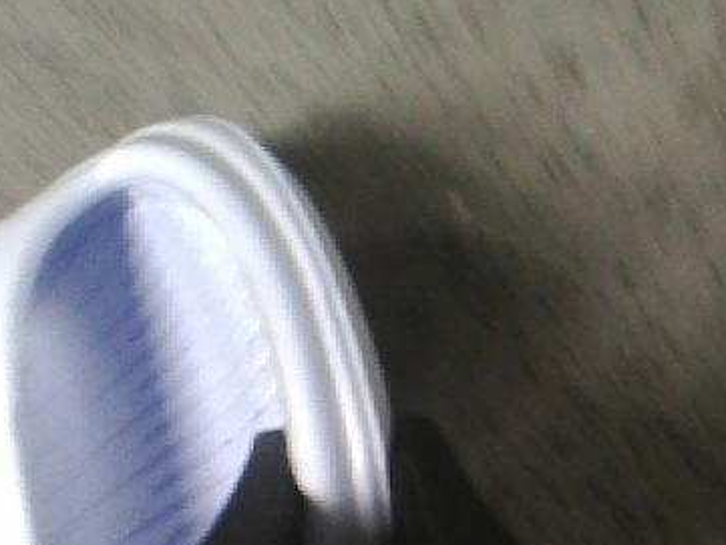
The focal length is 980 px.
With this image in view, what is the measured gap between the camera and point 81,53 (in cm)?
24.8

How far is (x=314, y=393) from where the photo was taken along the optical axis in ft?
0.349

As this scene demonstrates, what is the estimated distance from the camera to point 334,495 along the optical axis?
97 mm

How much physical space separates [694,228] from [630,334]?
19 mm

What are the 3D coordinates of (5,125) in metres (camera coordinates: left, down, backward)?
(0.096, -0.039, -0.263)

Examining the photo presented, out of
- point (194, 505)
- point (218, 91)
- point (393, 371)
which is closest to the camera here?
point (194, 505)

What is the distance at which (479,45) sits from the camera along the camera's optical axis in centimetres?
17.8

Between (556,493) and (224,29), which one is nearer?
(556,493)

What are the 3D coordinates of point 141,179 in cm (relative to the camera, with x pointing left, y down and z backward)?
(3.4, -1.4, -15.0)

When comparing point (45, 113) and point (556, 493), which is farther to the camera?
point (45, 113)

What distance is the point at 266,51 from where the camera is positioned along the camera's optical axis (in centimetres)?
21.0

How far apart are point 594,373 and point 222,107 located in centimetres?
10.4

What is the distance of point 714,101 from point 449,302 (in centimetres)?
5.5

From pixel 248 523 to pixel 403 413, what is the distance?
86 millimetres

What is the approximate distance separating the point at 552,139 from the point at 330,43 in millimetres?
56

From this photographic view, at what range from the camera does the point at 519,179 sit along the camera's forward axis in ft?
0.555

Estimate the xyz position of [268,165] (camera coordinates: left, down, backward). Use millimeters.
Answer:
(12, -14, -128)

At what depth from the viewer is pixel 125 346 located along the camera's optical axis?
162mm

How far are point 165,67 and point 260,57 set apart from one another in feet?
0.098

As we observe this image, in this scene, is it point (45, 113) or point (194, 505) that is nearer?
point (194, 505)

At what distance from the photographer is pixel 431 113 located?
182 mm

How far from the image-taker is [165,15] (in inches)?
9.09

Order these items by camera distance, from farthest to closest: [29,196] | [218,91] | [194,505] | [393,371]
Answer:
[29,196] → [218,91] → [393,371] → [194,505]
